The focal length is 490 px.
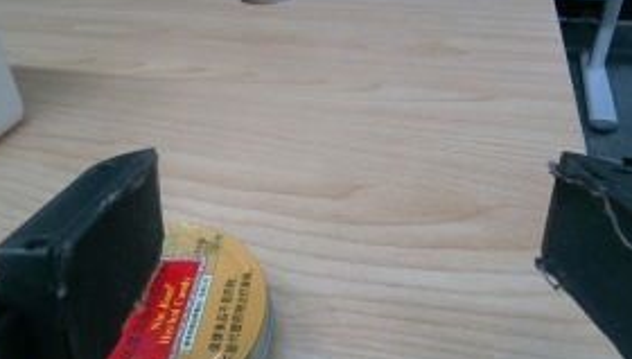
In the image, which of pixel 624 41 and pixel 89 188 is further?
pixel 624 41

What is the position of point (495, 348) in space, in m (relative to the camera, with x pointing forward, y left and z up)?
(0.149, -0.053, -0.050)

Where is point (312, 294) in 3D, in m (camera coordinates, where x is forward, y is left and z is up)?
(0.167, 0.001, -0.039)

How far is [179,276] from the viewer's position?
0.145 meters

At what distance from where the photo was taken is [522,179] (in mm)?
214

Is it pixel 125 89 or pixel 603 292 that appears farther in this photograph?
pixel 125 89

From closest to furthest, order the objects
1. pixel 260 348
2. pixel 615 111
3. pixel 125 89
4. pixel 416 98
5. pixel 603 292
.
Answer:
pixel 603 292 < pixel 260 348 < pixel 416 98 < pixel 125 89 < pixel 615 111

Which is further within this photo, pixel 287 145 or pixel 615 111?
pixel 615 111

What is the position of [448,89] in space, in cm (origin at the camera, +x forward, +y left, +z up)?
(28.6, -7.7, 5.3)

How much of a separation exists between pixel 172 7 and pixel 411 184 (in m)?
0.328

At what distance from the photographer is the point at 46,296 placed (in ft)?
0.211

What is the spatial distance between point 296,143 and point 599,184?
0.172 meters

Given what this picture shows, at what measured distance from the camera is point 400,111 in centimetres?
26.7

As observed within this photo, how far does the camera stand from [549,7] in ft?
1.301

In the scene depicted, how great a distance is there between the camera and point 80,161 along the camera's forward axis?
0.788 feet

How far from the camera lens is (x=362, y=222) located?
19.6cm

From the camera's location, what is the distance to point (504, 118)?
256mm

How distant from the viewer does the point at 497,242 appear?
18.4 cm

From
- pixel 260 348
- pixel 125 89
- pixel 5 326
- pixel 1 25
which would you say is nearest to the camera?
pixel 5 326

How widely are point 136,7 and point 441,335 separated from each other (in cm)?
42.1

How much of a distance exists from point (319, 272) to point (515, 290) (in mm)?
66

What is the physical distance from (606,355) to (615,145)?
1.308 m

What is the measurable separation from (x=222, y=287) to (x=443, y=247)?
0.085m
